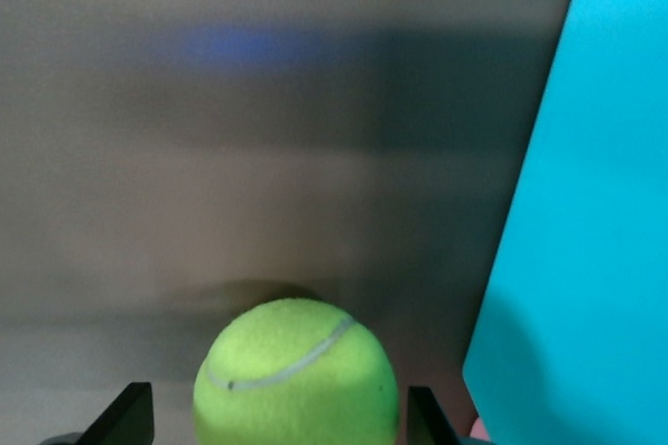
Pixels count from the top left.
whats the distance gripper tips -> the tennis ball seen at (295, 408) Roughly 4.3 cm
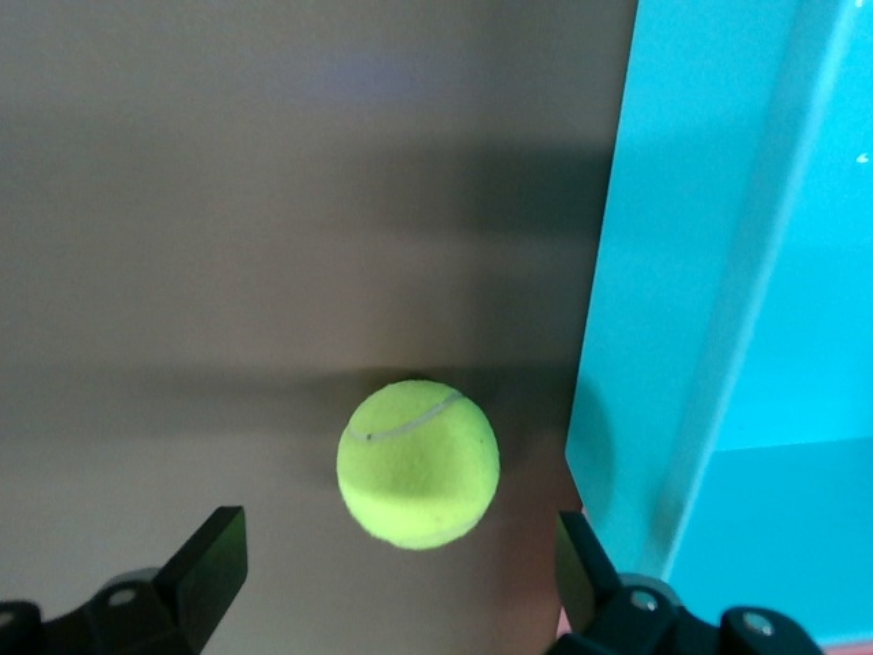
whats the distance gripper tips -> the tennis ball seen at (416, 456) Roughly 3.6 cm
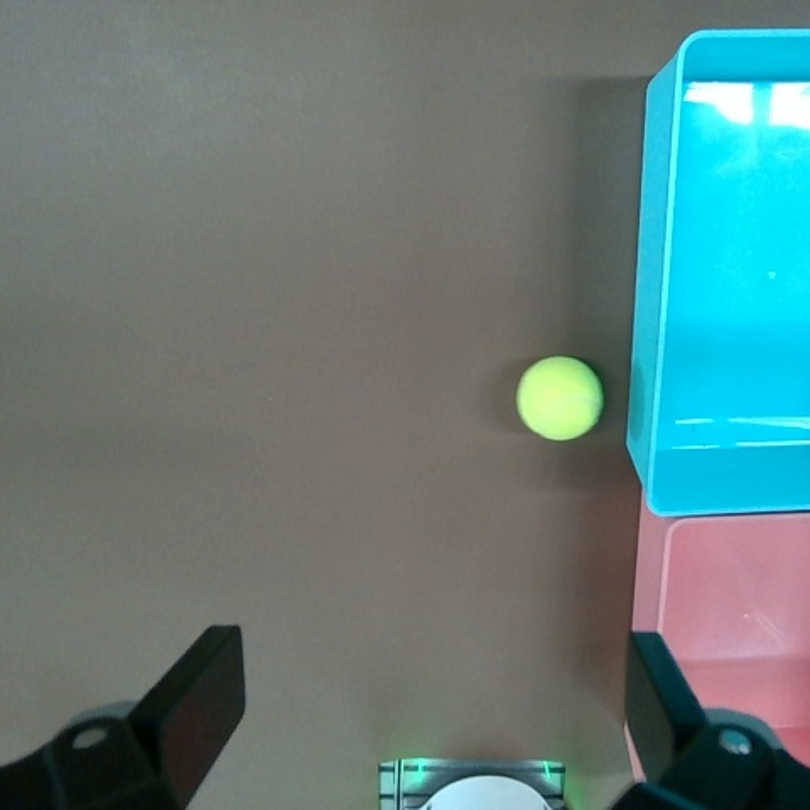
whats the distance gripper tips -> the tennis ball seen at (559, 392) Roughly 35.6 cm
